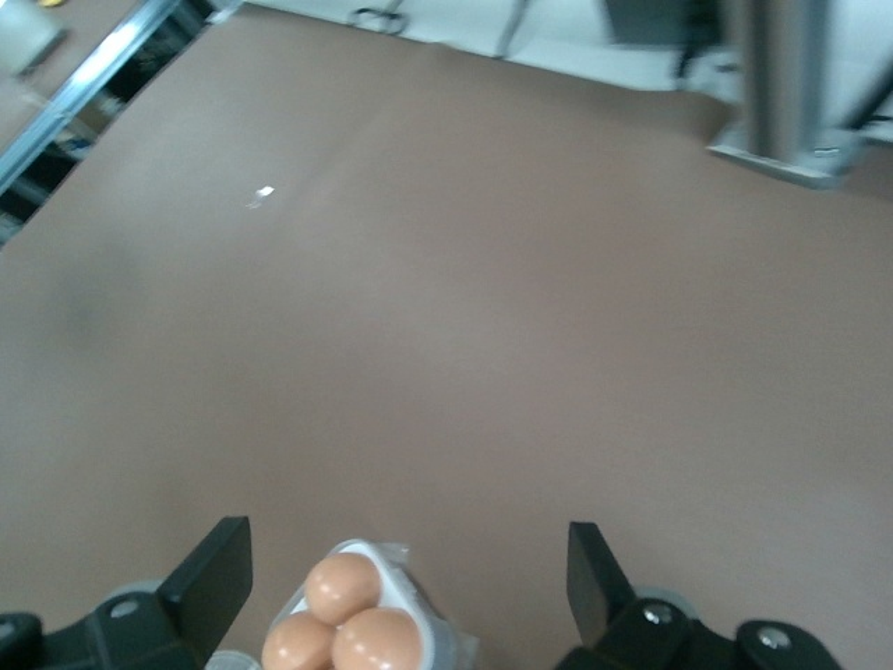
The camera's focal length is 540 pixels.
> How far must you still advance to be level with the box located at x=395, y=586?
About 6 in
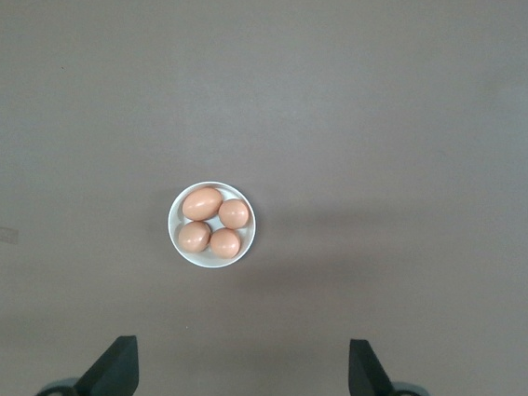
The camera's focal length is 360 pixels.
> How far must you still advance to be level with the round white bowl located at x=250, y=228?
About 13 in
